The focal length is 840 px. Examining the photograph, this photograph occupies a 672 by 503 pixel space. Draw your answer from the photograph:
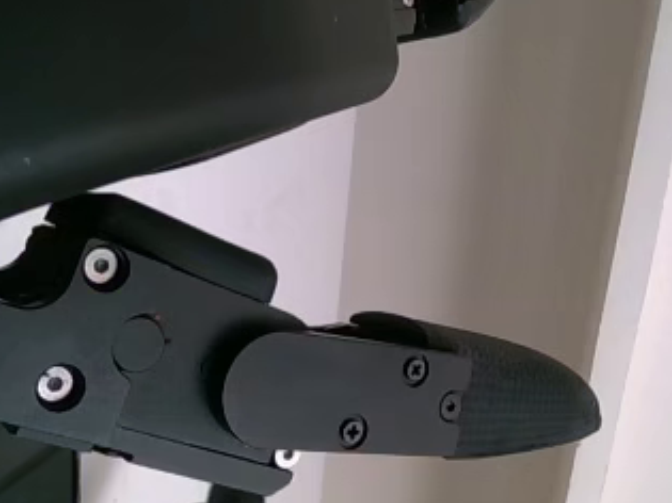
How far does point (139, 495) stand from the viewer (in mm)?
370

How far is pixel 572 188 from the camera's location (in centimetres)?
65.6

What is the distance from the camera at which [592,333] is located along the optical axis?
65.0 centimetres

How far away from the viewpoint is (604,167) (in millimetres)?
647

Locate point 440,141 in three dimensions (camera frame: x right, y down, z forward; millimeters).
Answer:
(81, -85, 657)

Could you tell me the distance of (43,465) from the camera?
0.725 ft

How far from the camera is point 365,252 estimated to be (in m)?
0.691

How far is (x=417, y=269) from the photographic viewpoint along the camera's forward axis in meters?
0.692

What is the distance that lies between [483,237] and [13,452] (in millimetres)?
506

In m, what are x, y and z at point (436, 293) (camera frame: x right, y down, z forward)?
(0.083, 0.035, 0.697)

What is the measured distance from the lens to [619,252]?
604 millimetres

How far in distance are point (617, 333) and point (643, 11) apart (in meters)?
0.234

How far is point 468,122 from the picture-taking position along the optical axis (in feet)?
2.134

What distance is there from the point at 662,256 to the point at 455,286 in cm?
16.1

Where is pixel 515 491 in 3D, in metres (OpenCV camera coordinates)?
(0.155, 0.207, 0.719)
